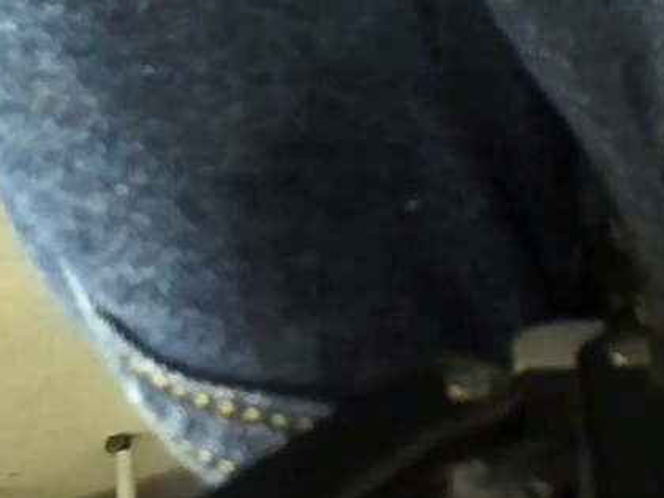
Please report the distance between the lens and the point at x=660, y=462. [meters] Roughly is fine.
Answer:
0.10 m
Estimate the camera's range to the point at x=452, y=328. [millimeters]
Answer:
162 mm
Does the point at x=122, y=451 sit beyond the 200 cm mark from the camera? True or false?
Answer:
true
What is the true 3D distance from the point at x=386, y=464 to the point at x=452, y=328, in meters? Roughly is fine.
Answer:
0.06 m
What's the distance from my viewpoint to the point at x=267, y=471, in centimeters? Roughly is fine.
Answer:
11 cm
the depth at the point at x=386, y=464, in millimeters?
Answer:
108 mm
